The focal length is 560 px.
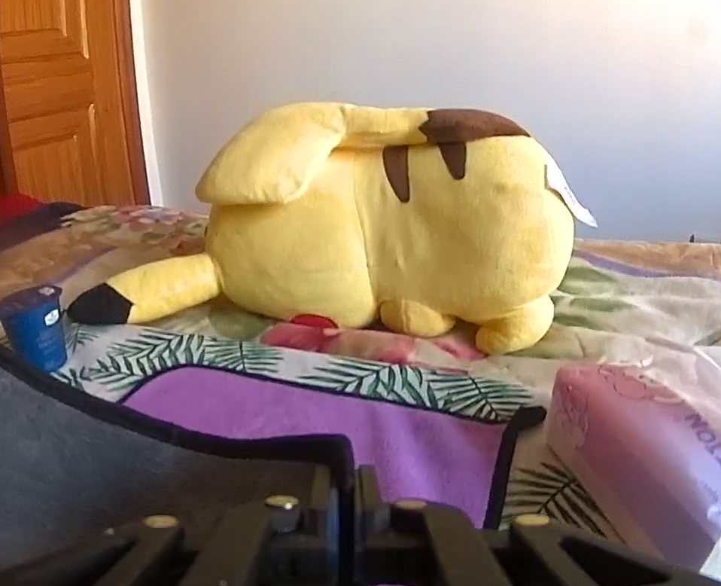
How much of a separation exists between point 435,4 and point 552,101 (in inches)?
15.96

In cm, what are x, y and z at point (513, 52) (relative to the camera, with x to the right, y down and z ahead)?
(40.1, -63.9, 133.7)

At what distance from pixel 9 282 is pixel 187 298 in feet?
0.999

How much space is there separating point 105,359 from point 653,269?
0.639 metres

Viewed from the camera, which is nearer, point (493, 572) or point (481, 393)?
point (493, 572)

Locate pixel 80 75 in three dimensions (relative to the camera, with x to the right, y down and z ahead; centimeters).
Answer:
(-87.2, -70.7, 151.0)

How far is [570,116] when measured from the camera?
4.407ft

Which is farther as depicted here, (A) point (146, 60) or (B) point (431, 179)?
(A) point (146, 60)

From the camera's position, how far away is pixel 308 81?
1.580 meters

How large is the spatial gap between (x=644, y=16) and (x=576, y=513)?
4.461 feet

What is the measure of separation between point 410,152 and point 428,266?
114mm

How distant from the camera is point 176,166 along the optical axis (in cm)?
186.7

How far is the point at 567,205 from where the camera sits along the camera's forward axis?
0.486 m

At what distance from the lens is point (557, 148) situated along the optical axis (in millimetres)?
1389

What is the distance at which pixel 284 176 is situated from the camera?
0.516 meters

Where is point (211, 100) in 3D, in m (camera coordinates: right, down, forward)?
(-0.481, -0.640, 1.718)

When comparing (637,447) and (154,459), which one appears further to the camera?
(637,447)

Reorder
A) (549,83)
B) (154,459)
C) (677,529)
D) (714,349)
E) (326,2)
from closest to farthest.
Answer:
1. (154,459)
2. (677,529)
3. (714,349)
4. (549,83)
5. (326,2)

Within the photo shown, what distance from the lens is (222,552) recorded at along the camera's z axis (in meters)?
0.072

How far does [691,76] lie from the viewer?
46.10 inches

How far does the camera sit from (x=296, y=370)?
438 mm

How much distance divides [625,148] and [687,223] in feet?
0.856

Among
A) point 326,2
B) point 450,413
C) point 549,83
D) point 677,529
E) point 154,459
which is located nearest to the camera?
point 154,459
